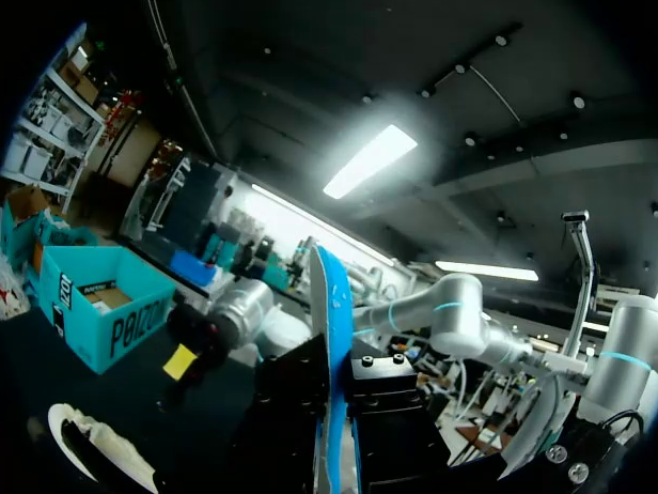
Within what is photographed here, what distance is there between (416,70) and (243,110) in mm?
2982

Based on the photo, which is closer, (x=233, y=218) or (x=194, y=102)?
(x=194, y=102)

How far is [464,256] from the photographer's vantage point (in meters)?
3.83

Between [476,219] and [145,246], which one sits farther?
[476,219]

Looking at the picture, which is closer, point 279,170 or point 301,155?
point 301,155

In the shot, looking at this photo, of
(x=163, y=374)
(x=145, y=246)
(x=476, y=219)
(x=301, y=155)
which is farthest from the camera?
(x=301, y=155)

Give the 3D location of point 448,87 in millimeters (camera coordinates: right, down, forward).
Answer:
(1021, -1413, 1400)

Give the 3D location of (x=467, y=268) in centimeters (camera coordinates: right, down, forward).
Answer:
(243.2, 36.6, 343.6)

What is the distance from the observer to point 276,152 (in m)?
4.02

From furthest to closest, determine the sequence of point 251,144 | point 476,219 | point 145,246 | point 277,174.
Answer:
point 277,174, point 251,144, point 476,219, point 145,246

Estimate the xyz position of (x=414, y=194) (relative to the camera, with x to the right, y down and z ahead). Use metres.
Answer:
(1.137, -0.711, 2.799)

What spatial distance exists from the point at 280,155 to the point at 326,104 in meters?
1.91

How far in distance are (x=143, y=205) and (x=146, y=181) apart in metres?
0.40

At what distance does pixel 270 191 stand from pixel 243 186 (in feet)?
2.13

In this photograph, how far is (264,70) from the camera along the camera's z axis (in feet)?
7.21

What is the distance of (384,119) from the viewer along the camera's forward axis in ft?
7.18

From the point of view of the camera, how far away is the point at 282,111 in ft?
9.42

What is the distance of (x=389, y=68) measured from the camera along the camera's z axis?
156.0 cm

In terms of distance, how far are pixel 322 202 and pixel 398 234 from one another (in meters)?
1.78

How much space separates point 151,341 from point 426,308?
0.78 meters

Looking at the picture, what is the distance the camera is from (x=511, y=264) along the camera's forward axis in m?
3.11

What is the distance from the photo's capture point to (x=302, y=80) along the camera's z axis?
2175mm

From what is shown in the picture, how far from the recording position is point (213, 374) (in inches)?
21.34
